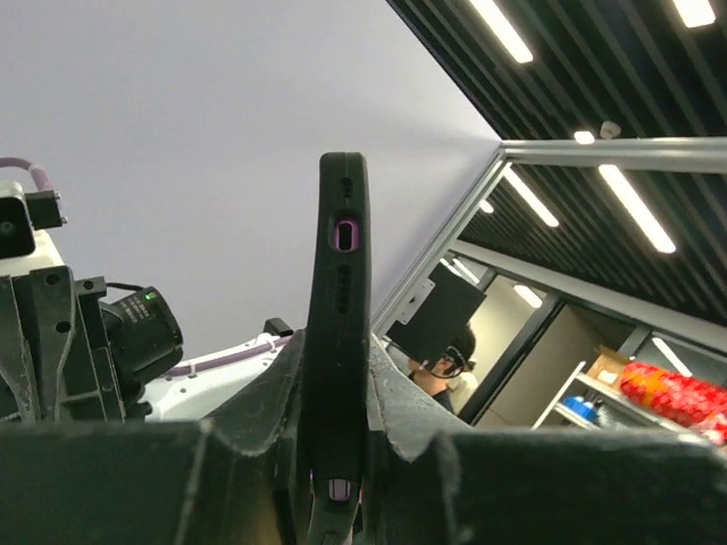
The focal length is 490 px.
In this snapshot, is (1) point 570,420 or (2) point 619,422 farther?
(1) point 570,420

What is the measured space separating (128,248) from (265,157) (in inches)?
10.34

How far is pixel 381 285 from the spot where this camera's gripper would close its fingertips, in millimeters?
803

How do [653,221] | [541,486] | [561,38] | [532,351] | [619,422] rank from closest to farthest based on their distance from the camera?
[541,486]
[561,38]
[653,221]
[619,422]
[532,351]

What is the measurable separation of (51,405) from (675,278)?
4269 millimetres

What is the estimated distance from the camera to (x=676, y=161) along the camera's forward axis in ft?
2.149

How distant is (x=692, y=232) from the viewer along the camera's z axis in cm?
312.1

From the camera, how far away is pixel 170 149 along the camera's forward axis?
2.448 ft

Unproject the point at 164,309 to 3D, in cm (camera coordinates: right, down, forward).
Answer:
(-15.7, 2.9, 37.7)

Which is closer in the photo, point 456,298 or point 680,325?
point 456,298

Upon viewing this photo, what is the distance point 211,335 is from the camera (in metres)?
0.848

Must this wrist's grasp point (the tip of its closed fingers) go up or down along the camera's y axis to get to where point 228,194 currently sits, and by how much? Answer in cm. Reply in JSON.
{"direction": "up", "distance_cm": 14.8}

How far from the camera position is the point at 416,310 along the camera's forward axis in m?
1.097

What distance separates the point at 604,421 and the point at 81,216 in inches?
161.24

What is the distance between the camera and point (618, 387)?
12.395ft

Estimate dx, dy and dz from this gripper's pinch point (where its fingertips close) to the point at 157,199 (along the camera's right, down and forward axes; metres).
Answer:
(-0.317, -0.136, 0.608)

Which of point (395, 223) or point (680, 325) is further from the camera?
point (680, 325)

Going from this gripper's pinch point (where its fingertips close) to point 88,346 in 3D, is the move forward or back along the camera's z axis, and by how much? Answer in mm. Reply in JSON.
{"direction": "forward", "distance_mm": 133}

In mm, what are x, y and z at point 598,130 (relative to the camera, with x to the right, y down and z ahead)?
(1301, -793, 2759)

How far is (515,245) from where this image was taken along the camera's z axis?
5079mm

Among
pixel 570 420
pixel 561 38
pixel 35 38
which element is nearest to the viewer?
pixel 35 38

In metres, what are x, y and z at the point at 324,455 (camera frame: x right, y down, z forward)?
(-0.008, 0.037, 0.098)

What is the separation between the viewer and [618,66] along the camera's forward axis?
2.293 metres

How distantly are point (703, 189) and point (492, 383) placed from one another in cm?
253.7

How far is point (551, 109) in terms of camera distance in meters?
2.897

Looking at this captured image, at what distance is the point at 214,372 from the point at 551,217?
414.3 cm

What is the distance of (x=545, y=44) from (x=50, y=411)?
2.761 meters
